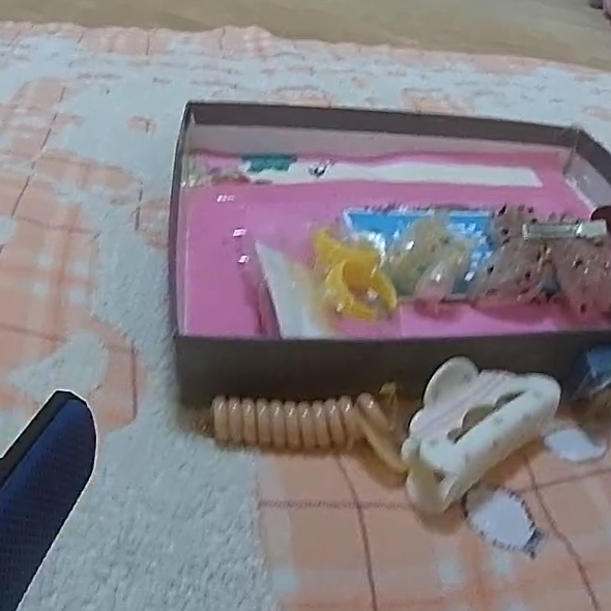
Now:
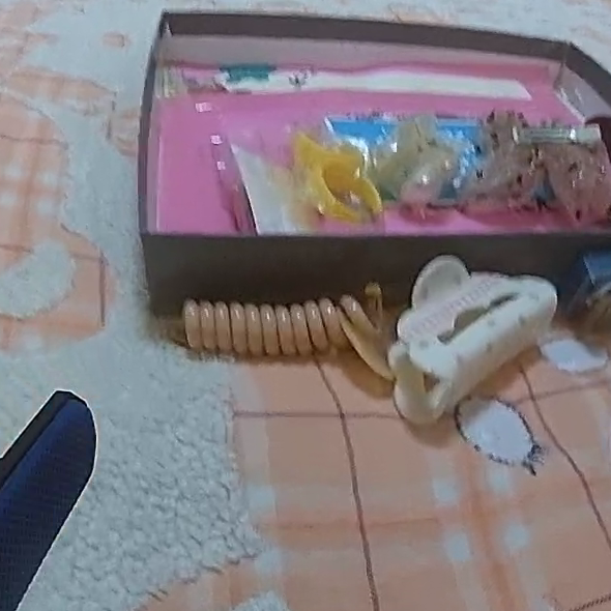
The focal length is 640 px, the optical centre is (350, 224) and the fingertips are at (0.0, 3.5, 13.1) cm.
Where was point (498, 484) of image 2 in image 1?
[500, 568]
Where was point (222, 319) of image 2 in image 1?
[248, 413]
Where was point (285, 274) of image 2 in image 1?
[306, 374]
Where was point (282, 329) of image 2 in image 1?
[303, 424]
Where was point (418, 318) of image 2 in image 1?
[430, 417]
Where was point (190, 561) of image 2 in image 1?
out of view
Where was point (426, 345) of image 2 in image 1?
[435, 443]
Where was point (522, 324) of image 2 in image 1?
[526, 420]
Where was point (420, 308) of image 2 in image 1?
[432, 407]
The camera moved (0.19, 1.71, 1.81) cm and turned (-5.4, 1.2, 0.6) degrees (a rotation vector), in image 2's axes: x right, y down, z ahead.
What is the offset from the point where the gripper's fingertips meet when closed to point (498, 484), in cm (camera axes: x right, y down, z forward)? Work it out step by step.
Match in image 1: (500, 568)
Lens distortion: too large to triangulate
Depth by eye ~ 19.0 cm
Right of the camera ~ 4.8 cm
Down from the camera ~ 8.4 cm
Offset = (right, down, depth) - fingertips = (4.8, 8.4, 19.0) - (0.0, 3.5, 13.1) = (4.8, 4.9, 5.9) cm
Between the fingers? no
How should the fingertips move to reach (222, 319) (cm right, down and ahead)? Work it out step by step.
Match in image 1: (248, 413)
Lens distortion: too large to triangulate
Depth by eye ~ 22.1 cm
Right of the camera = (x - centre x) * depth / focal length = (222 - 350) * 22.1 / 640 = -4.4 cm
Down from the camera = (y - centre y) * depth / focal length = (319 - 224) * 22.1 / 640 = 3.3 cm
Offset = (right, down, depth) - fingertips = (-4.4, 3.3, 22.1) - (0.0, 3.5, 13.1) = (-4.4, -0.2, 9.0) cm
Between the fingers? no
